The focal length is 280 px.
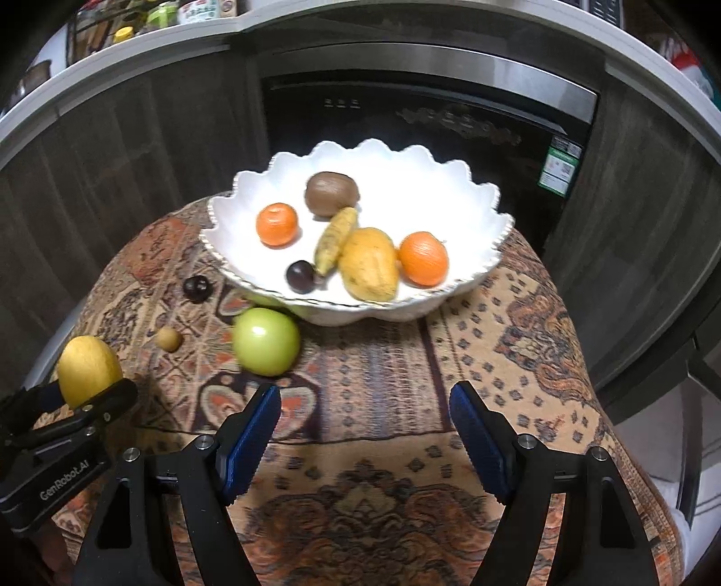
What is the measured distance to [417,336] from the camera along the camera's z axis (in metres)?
0.218

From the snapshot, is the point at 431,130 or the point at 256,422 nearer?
the point at 256,422

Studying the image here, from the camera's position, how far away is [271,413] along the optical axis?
0.102 meters

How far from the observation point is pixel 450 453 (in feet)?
0.519

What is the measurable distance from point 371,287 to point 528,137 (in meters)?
0.322

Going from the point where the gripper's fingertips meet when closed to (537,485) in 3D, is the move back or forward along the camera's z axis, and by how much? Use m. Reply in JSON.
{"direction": "back", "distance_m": 0.077}

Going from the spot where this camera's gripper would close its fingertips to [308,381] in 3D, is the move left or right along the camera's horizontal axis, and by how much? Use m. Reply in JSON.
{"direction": "left", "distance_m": 0.040}

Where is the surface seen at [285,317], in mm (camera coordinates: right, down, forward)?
(-53, 5, 187)

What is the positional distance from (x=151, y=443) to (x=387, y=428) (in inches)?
7.21

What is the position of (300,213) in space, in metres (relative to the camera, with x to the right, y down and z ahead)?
(-0.073, -0.113, 0.306)

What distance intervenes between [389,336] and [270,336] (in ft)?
0.301

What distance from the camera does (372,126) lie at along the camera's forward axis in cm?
39.4

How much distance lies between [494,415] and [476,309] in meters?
0.162

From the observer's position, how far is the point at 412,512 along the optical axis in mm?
134

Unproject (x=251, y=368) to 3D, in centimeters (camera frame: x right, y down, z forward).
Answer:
(-7.6, 3.9, 17.6)

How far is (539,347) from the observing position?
0.674 ft

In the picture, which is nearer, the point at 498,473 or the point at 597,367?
the point at 498,473

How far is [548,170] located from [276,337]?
0.408 metres

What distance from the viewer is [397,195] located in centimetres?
31.8

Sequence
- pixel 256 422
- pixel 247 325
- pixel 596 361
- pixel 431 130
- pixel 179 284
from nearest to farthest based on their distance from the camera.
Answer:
1. pixel 256 422
2. pixel 247 325
3. pixel 179 284
4. pixel 431 130
5. pixel 596 361

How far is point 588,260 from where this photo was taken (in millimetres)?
345

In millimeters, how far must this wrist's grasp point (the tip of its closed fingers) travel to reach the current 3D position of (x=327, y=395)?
68

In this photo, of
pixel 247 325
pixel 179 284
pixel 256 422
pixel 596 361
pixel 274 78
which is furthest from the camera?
pixel 596 361

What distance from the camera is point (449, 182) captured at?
0.288m

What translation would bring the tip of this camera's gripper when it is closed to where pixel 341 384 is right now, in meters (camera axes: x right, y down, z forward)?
(-0.017, 0.016, 0.064)

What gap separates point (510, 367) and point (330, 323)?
0.144 meters
